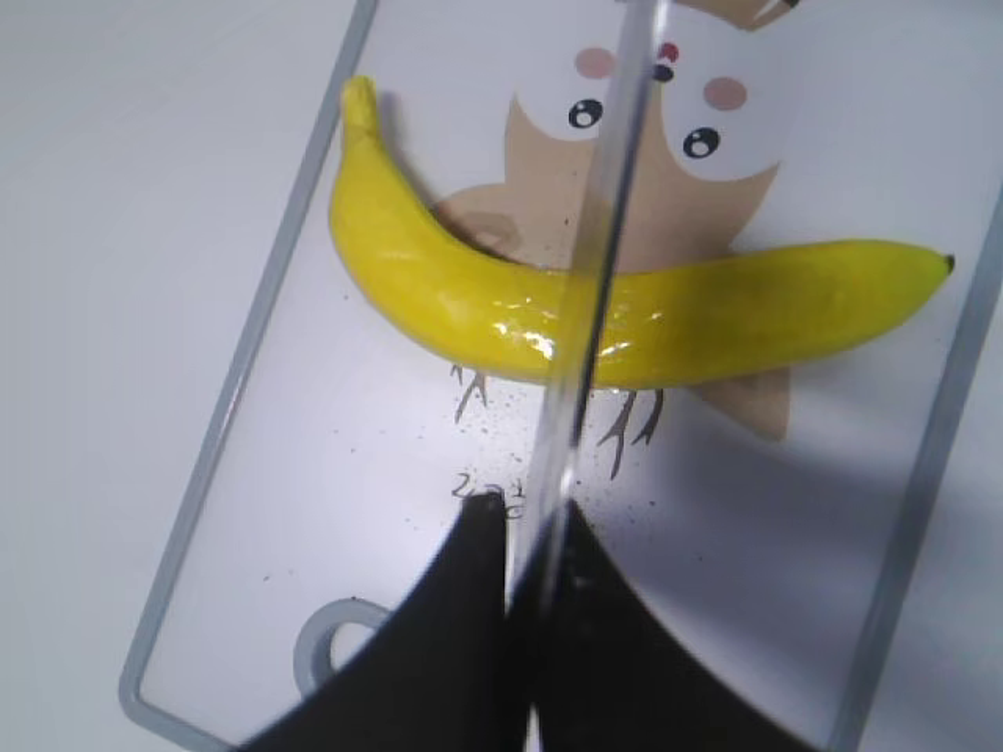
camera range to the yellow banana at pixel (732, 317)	0.201 meters
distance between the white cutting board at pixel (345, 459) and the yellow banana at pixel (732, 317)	0.134 meters
